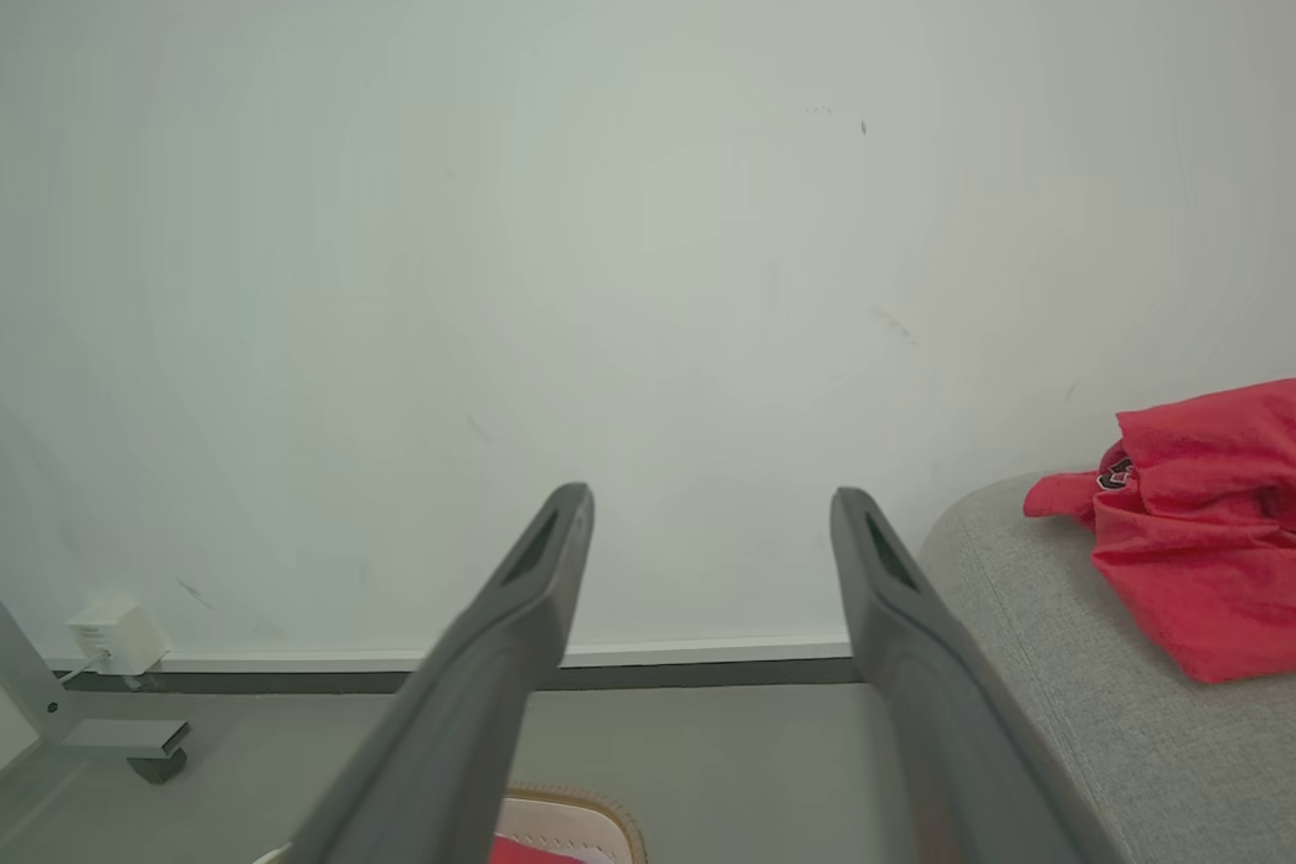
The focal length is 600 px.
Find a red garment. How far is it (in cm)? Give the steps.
Location: (1264, 499)
Endpoints: (1239, 388), (1293, 670)
Size in pixels = sqrt((1293 - 1239)^2 + (670 - 388)^2) = 287 px
Physical size: about 12.7 cm
Depth = focal length * physical size / size in pixels = 600 * 12.7 / 287 = 26.6 cm
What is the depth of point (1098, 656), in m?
0.290
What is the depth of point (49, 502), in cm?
73.7
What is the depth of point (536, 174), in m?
0.515
